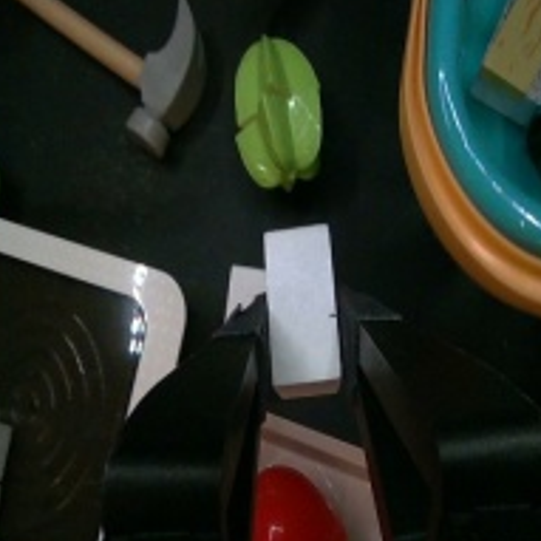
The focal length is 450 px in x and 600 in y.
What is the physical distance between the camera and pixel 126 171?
0.270m

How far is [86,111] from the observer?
0.277 m

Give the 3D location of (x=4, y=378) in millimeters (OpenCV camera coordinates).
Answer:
(-145, 44, 245)

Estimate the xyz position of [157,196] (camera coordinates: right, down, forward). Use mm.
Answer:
(-67, -33, 266)

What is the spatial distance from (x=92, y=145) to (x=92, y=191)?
2.2 cm

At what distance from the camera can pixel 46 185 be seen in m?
0.272

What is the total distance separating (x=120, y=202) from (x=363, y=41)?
0.537ft

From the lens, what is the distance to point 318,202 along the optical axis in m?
0.255

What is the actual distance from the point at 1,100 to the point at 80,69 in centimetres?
5.5

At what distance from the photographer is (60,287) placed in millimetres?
247

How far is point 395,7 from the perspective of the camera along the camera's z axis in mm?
265

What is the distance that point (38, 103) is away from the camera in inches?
11.10

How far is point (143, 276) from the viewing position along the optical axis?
0.233 meters

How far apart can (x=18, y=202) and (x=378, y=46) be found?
22.9cm
